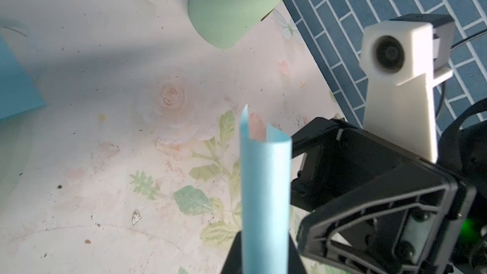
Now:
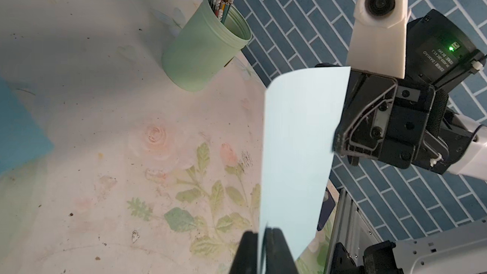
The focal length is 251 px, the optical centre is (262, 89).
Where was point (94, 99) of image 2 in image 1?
[101, 47]
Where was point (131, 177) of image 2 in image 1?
[137, 146]
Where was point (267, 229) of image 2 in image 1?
moved
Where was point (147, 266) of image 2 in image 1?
[147, 253]
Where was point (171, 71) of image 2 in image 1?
[198, 21]
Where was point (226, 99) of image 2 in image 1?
[260, 60]
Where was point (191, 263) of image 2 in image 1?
[200, 253]
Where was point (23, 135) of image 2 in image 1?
[7, 85]
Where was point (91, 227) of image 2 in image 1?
[83, 203]
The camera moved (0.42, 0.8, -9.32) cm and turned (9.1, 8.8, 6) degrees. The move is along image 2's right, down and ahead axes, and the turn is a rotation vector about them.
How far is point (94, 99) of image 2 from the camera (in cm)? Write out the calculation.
Match in image 1: (101, 47)
Lens distortion: small
Without the rotation = (101, 47) rotated by (-9.1, -8.8, -6) degrees = (40, 106)
Parallax in x = 40 - 94 = -54 px
Pixels from centre = 40 - 262 = -222 px
Depth = (focal length * move right - pixels from centre * move ahead) / parallax = (251 * 0.42 - (-222) * (-9.32)) / (-54) = (105.42 - 2069.04) / (-54) = -1963.62 / (-54) = 36.4 cm
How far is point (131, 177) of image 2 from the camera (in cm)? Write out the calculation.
Match in image 1: (137, 146)
Lens distortion: small, but non-square pixels can throw off triangulation
Depth ~ 34.1 cm
